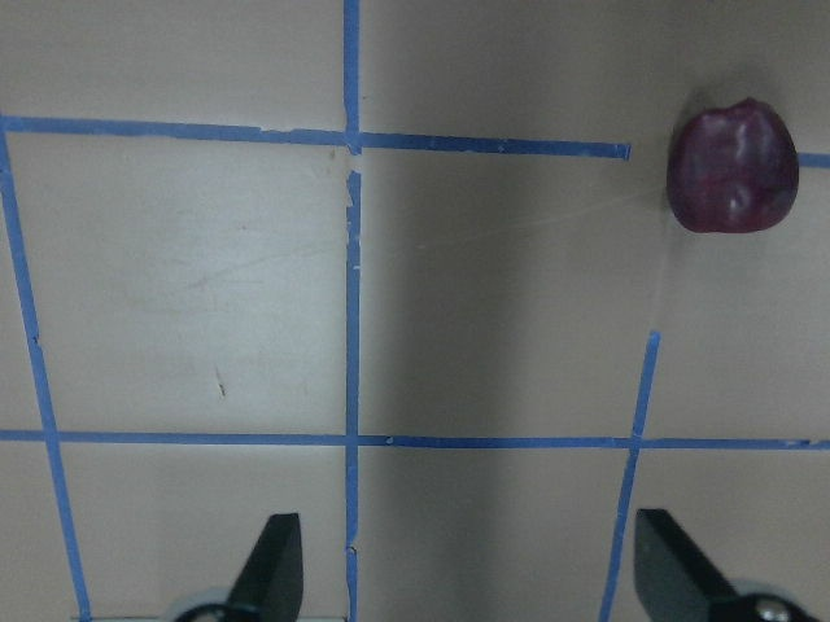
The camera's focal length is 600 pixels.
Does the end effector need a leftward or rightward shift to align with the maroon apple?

right

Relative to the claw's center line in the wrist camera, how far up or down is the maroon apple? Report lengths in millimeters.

up by 131

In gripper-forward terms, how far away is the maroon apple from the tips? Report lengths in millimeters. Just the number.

245

